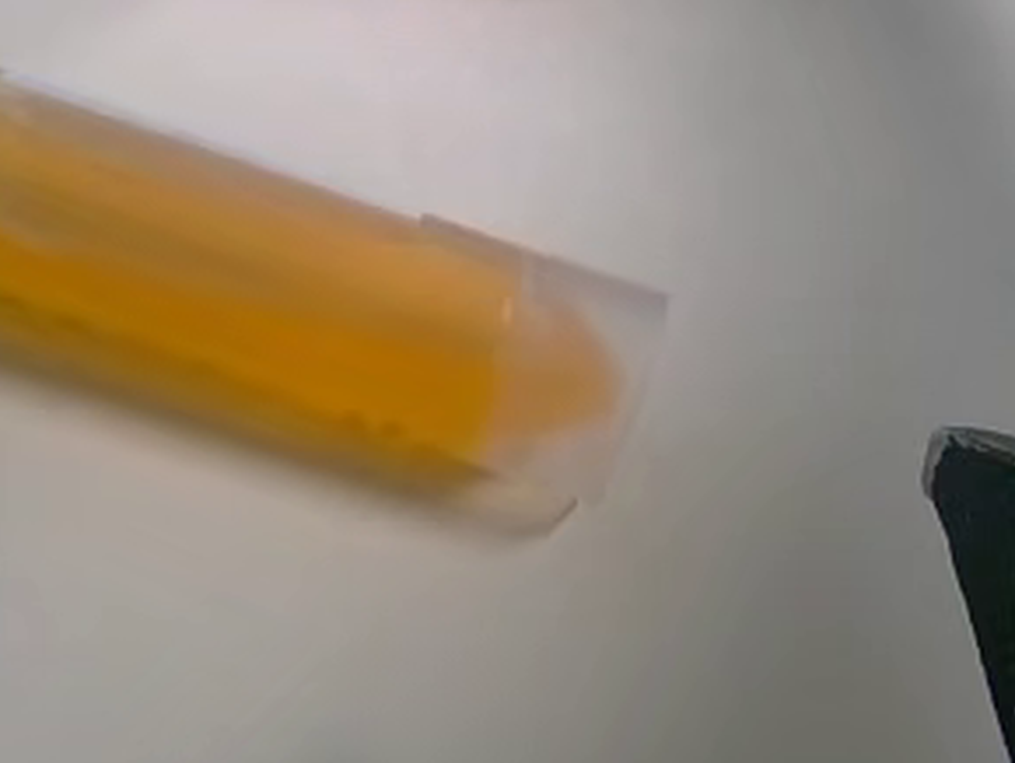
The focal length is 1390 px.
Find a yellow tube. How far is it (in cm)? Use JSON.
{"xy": [432, 351], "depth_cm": 16.5}
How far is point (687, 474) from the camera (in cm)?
17.7
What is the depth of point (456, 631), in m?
0.16
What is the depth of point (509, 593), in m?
0.16
